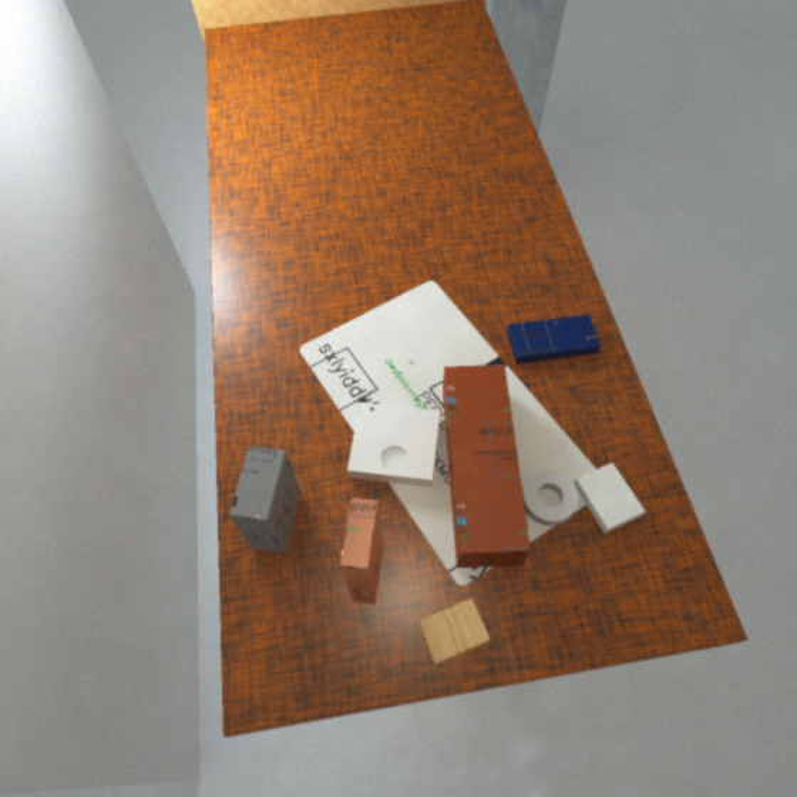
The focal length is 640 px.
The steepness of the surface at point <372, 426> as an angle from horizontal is 0°.
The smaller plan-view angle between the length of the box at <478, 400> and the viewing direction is 1°.
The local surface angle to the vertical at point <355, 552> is 90°.
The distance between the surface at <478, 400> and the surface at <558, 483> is 0.15 m.
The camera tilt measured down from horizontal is 60°.
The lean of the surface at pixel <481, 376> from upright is 90°.
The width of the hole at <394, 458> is 0.04 m.
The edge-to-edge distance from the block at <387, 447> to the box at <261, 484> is 0.07 m.
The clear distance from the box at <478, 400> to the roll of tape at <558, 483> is 0.01 m.
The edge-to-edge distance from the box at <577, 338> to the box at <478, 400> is 0.05 m.
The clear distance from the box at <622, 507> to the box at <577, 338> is 0.18 m.
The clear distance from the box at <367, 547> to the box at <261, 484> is 0.09 m.
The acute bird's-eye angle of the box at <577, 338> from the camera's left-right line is 8°.
